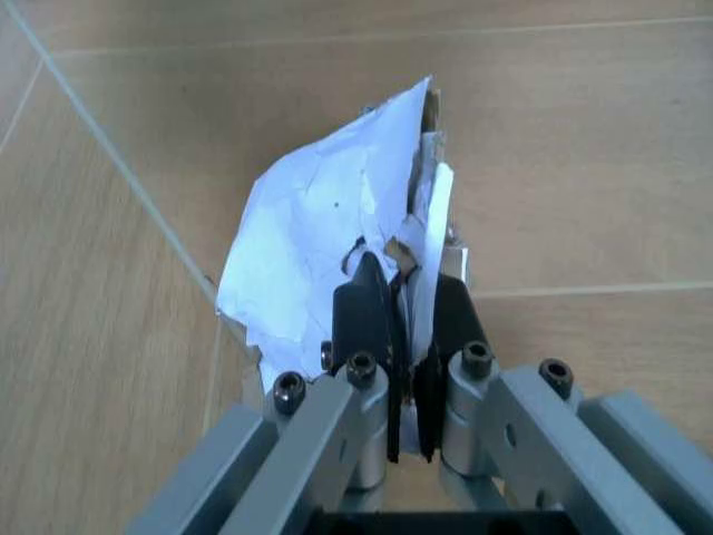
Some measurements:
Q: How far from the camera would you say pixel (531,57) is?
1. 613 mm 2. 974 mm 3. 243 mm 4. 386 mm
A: 3.
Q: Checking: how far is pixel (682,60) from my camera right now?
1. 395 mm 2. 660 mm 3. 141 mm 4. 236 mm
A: 4.
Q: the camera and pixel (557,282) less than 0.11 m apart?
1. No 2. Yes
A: 1.
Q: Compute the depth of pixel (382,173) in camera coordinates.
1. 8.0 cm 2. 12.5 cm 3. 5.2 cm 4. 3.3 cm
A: 2.
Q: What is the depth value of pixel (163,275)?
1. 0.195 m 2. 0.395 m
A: 1.
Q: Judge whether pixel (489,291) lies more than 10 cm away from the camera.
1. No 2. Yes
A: 2.
